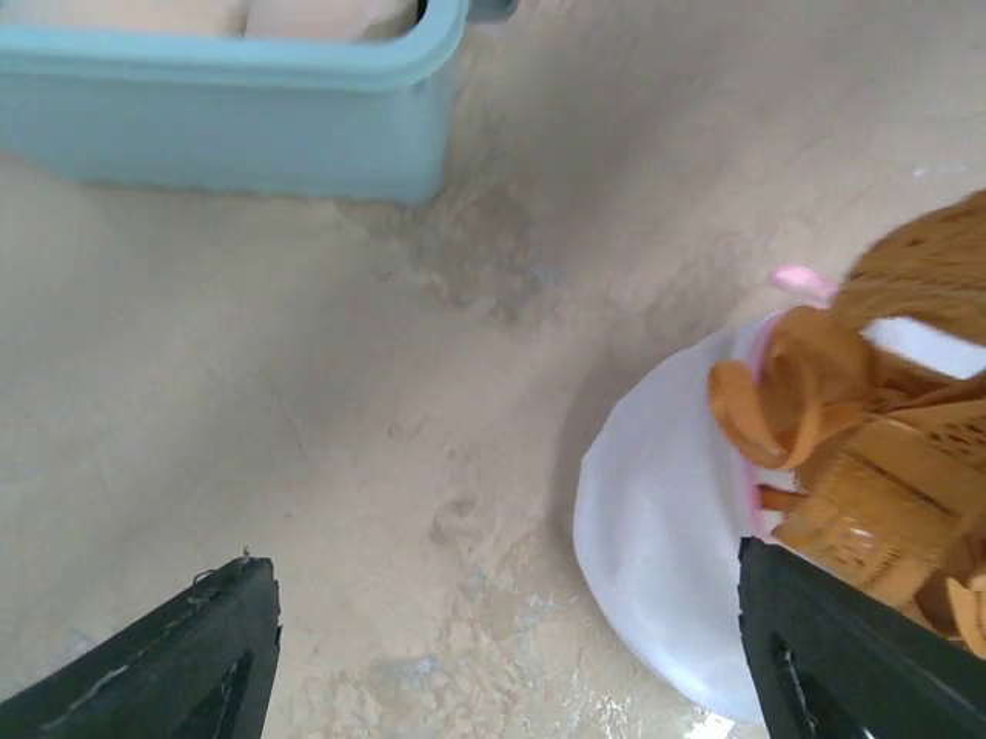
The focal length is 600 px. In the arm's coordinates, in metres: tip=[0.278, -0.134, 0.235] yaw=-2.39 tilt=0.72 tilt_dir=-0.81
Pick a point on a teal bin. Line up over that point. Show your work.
Teal bin: at (117, 108)
Where the gripper would land: (512, 552)
Offset right in the image ≈ -0.174 m
Offset up in the image ≈ 0.196 m
Image right, in the arm's axes = (cos(yaw), sin(yaw)) = (cos(-2.39), sin(-2.39)) = (-0.731, -0.683)
Image up, in the arm's axes = (-sin(yaw), cos(yaw)) = (0.683, -0.731)
Move = offset right × image right + offset up × image up = -0.174 × (-0.731, -0.683) + 0.196 × (0.683, -0.731) = (0.261, -0.024) m
New position = tip + move = (0.278, -0.134) + (0.261, -0.024) = (0.539, -0.158) m
Length of the move = √(0.261² + (-0.024)²) = 0.262 m
Lined up before moving (within 0.02 m)? 0.262 ≥ 0.02, so no
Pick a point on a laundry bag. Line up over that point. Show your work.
Laundry bag: at (649, 507)
Where the gripper would land: (512, 552)
Offset right in the image ≈ 0.058 m
Offset up in the image ≈ 0.018 m
Image right, in the arm's axes = (cos(yaw), sin(yaw)) = (cos(-2.39), sin(-2.39)) = (-0.731, -0.683)
Image up, in the arm's axes = (-sin(yaw), cos(yaw)) = (0.683, -0.731)
Move = offset right × image right + offset up × image up = 0.058 × (-0.731, -0.683) + 0.018 × (0.683, -0.731) = (-0.030, -0.053) m
New position = tip + move = (0.278, -0.134) + (-0.030, -0.053) = (0.248, -0.187) m
Length of the move = √((-0.030)² + (-0.053)²) = 0.061 m
Lined up before moving (within 0.02 m)? 0.061 ≥ 0.02, so no
